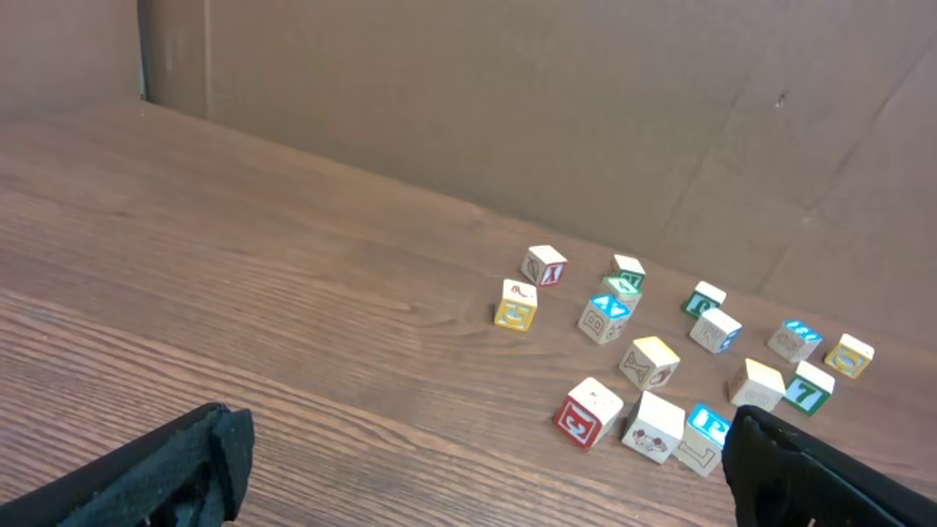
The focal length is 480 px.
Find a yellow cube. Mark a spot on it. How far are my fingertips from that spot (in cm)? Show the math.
Where the fingertips would meet: pixel (465, 433), depth ≈ 9.5 cm
Yellow cube: pixel (519, 293), depth ≈ 41.0 cm
Forward = object depth - fingertip depth = 41.0 - 9.5 = 31.5 cm
Right of the fingertips ≈ 4.3 cm
Down from the fingertips ≈ -0.9 cm
Distance = sqrt(forward^2 + right^2 + down^2) = sqrt(31.5^2 + 4.3^2 + (-0.9)^2) = 31.8 cm
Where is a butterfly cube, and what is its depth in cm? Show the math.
Pixel: (590, 409)
Opposite edges: (568, 436), (608, 390)
Apparent size = sqrt((608 - 568)^2 + (436 - 390)^2) = 61 px
True size ≈ 4.2 cm
Depth = focal length * true size / apparent size = 480 * 4.2 / 61 = 33.0 cm
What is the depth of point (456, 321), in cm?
40.3
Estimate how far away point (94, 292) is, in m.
0.32
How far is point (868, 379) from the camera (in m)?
0.50
